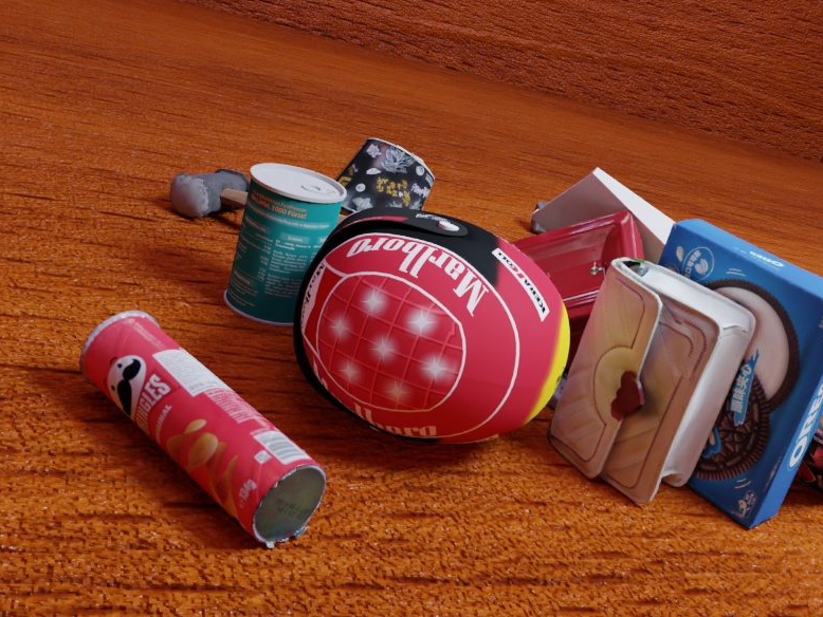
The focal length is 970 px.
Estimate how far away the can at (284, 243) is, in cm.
102.5
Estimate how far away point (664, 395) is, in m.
0.861
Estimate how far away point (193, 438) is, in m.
0.703
